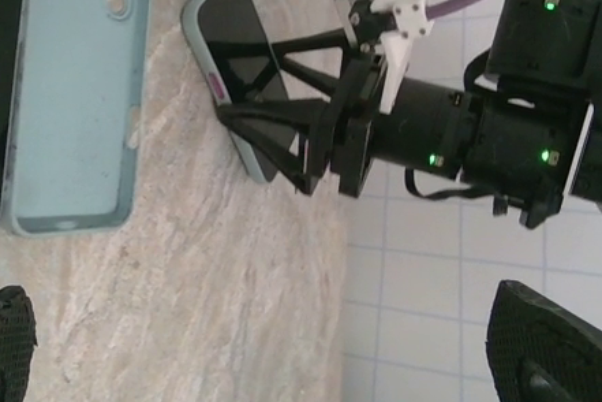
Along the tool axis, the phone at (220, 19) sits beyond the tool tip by twenty-seven centimetres.
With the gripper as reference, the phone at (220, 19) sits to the left.
